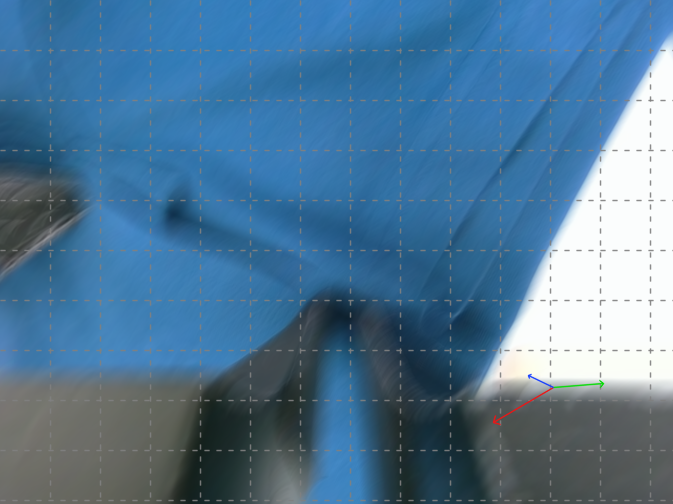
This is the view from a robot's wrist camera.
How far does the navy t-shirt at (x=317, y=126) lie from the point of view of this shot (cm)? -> approximately 12.9 cm
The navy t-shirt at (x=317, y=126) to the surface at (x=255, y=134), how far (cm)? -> approximately 2.2 cm
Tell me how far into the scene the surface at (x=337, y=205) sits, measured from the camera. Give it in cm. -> approximately 13.4 cm
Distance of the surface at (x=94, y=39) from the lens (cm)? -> approximately 14.4 cm
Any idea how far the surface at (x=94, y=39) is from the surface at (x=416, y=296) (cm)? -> approximately 14.3 cm
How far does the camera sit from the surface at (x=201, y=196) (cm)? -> approximately 14.7 cm
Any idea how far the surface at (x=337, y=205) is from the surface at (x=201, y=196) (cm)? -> approximately 5.0 cm
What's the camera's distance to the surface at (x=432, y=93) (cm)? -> approximately 11.8 cm
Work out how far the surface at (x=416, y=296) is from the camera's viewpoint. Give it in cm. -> approximately 12.8 cm
